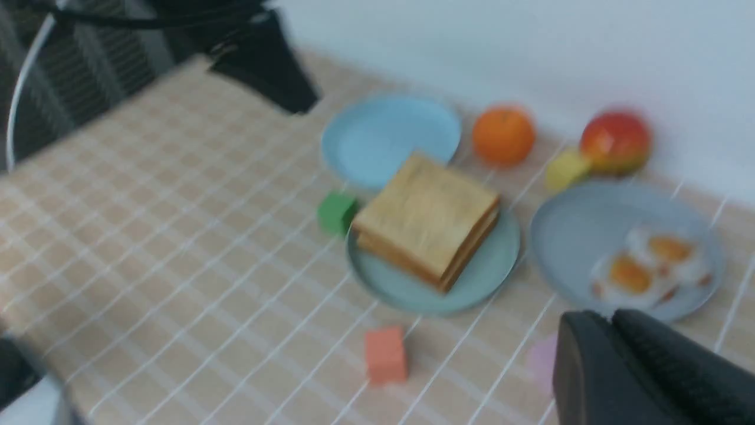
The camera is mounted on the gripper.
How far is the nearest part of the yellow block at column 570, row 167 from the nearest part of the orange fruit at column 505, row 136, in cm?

about 3 centimetres

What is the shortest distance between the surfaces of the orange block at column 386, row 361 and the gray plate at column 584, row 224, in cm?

about 16 centimetres

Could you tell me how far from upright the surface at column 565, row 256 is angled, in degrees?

about 88 deg

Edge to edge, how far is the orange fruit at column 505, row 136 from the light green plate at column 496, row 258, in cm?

about 8 centimetres

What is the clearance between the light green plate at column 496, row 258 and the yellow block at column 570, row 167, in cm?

about 7 centimetres

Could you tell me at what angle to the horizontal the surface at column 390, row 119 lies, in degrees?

about 4 deg

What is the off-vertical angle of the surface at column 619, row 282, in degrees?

about 80 deg

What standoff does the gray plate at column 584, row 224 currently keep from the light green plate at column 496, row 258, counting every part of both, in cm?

about 1 centimetre

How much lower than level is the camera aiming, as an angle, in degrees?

about 46 deg

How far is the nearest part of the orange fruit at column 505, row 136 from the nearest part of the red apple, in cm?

about 5 centimetres

